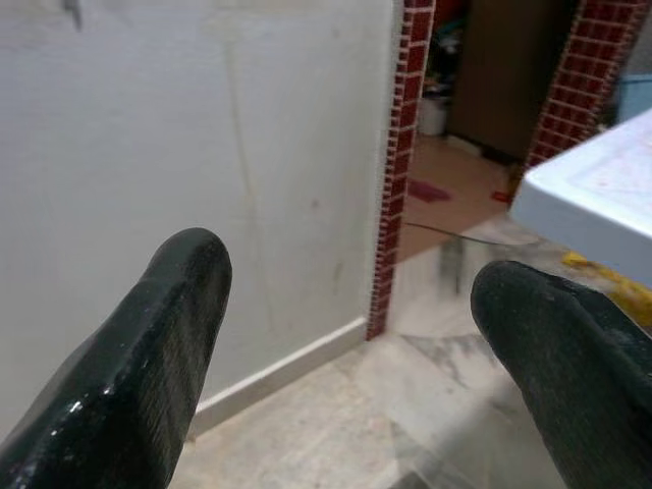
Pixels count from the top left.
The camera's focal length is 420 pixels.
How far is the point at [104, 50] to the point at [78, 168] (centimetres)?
14.5 cm.
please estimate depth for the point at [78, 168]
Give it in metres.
0.513 m.
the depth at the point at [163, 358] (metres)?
0.063 m.
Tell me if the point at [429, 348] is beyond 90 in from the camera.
No.
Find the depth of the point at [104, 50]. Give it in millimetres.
468 mm.
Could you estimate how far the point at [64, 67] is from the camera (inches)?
17.9 in.
